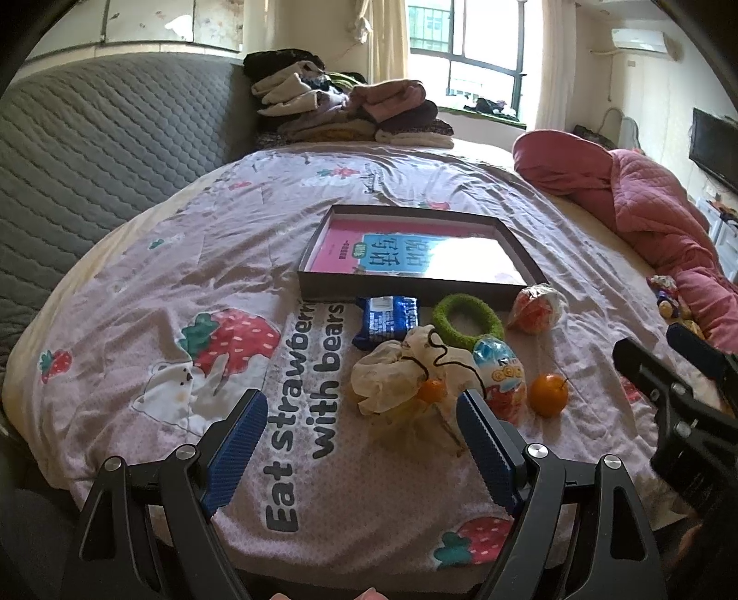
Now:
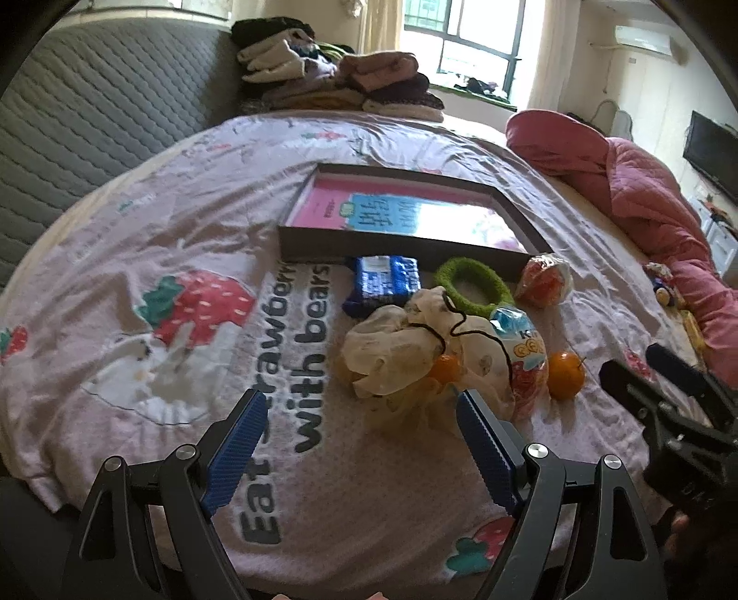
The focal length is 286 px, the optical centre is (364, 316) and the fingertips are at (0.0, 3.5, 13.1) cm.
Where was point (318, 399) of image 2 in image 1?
[332, 417]
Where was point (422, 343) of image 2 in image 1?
[409, 372]
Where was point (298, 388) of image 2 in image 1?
[316, 408]
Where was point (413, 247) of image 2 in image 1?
[416, 286]
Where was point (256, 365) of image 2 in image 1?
[282, 390]
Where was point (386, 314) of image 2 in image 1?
[386, 348]
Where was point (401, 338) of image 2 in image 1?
[394, 368]
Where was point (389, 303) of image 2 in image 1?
[390, 338]
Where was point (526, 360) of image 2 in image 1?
[502, 384]
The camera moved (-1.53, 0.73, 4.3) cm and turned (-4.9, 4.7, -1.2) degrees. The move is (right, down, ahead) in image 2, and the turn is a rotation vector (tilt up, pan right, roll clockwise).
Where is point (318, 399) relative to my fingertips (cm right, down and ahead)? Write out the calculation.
Match in image 1: (332, 417)
Lens distortion: small
Corrected for the turn = (332, 417) rotated by (4.9, -4.7, 1.2) degrees = (307, 390)
Disparity in x = 307 - 318 = -11 px
Pixels from centre = 307 - 364 = -57 px
Depth = (focal length · move right - pixels from centre · move ahead) / disparity = (286 · (-1.53) - (-57) · 4.3) / (-11) = (-437.58 - (-245.1)) / (-11) = -192.48 / (-11) = 17.5 cm
Right of the camera ≈ -2.9 cm
Down from the camera ≈ 5.3 cm
From the fingertips = (right, down, depth) - fingertips = (-2.9, 5.3, 17.5) - (0.0, 3.5, 13.1) = (-2.9, 1.8, 4.4) cm
Would closing now pinch that exact spot? no
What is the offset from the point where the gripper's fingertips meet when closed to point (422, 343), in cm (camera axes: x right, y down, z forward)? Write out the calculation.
Match in image 1: (409, 372)
Lens distortion: small
Corrected for the turn = (409, 372) rotated by (4.9, -4.7, 1.2) degrees = (384, 347)
Disparity in x = 384 - 422 = -38 px
Pixels from centre = 384 - 364 = 20 px
Depth = (focal length · move right - pixels from centre · move ahead) / disparity = (286 · (-1.53) - 20 · 4.3) / (-38) = (-437.58 - 86) / (-38) = -523.58 / (-38) = 13.8 cm
Right of the camera = (x - centre x) · depth / focal length = (422 - 364) · 13.8 / 286 = 2.8 cm
Down from the camera = (y - centre y) · depth / focal length = (343 - 316) · 13.8 / 286 = 1.3 cm
From the fingertips = (right, down, depth) - fingertips = (2.8, 1.3, 13.8) - (0.0, 3.5, 13.1) = (2.8, -2.2, 0.7) cm
Would closing now pinch that exact spot? no
